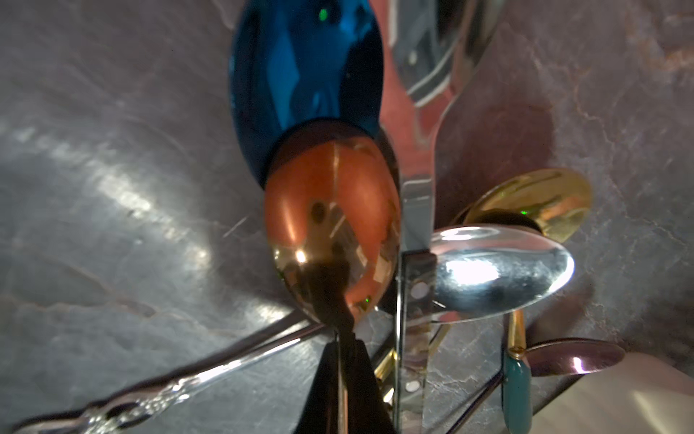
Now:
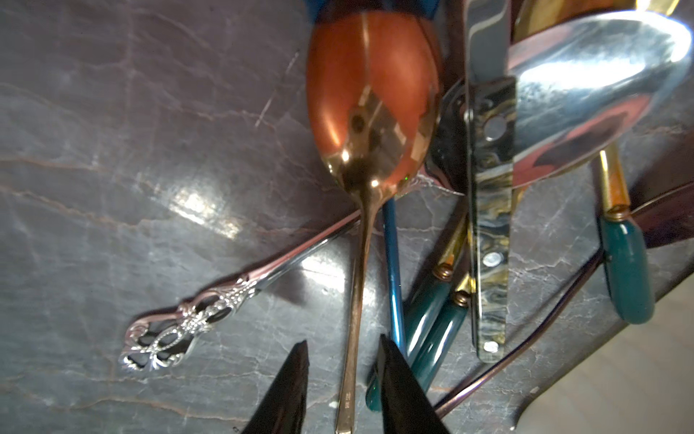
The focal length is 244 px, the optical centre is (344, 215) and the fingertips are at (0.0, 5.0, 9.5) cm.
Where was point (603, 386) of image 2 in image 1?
out of view
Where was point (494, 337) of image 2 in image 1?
out of view
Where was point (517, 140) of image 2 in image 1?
[436, 300]
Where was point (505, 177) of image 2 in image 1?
[426, 325]
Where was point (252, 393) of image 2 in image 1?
out of view
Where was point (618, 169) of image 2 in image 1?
[520, 320]
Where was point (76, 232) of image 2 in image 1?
out of view
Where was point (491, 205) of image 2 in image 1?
[414, 345]
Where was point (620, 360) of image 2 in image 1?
out of view
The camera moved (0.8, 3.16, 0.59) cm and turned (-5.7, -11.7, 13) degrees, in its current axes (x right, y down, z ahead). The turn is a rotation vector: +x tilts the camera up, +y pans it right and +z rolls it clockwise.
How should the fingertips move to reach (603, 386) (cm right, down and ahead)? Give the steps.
Match in image 1: out of view, so can't triangulate
Depth by eye ≈ 14.4 cm
Right of the camera ≈ 15.4 cm
Down from the camera ≈ 9.5 cm
From the fingertips = (right, down, depth) - fingertips = (15.4, 9.5, 14.4) - (0.0, 5.0, 9.5) = (15.4, 4.5, 4.9) cm
Between the fingers? no
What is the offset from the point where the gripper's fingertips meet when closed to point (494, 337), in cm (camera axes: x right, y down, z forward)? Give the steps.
Match in image 1: out of view, so can't triangulate
Depth by eye ≈ 11.0 cm
Right of the camera ≈ 6.8 cm
Down from the camera ≈ 5.2 cm
From the fingertips = (right, down, depth) - fingertips = (6.8, 5.2, 11.0) - (0.0, 5.0, 9.5) = (6.8, 0.2, 1.5) cm
Between the fingers? no
